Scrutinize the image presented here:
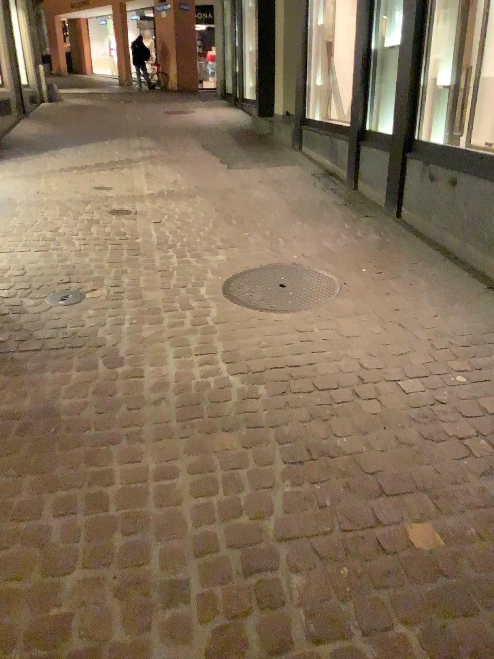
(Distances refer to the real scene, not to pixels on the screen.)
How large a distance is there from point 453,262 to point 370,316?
102 centimetres

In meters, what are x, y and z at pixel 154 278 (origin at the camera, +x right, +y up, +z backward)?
(-0.57, 0.28, -3.42)

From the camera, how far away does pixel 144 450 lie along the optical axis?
1970mm

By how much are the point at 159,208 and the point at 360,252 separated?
191cm

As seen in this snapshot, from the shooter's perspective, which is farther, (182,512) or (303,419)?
(303,419)

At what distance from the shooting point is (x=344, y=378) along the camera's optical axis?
7.73ft

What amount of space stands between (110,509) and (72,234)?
9.39 feet

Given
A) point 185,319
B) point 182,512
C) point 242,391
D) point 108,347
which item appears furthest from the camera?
point 185,319

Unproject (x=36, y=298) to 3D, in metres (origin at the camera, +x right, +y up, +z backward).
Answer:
(-1.20, 0.14, -3.12)

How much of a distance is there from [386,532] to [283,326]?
53.5 inches

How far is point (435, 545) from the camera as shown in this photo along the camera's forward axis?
1.56m

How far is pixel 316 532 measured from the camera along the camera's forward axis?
1.61 meters

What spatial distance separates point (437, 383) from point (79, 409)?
148 centimetres

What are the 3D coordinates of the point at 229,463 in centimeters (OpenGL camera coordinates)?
(-6, -49, -190)

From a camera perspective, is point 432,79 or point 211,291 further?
point 432,79

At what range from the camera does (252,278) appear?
11.1 ft

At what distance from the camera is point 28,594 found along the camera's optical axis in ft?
4.74

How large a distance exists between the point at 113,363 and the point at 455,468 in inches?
59.3

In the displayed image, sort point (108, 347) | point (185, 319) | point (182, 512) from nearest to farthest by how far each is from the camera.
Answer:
point (182, 512) → point (108, 347) → point (185, 319)

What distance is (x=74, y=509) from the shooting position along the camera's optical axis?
5.59 feet

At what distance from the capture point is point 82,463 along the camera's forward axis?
190 centimetres

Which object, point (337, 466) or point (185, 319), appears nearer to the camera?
point (337, 466)

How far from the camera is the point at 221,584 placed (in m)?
1.48
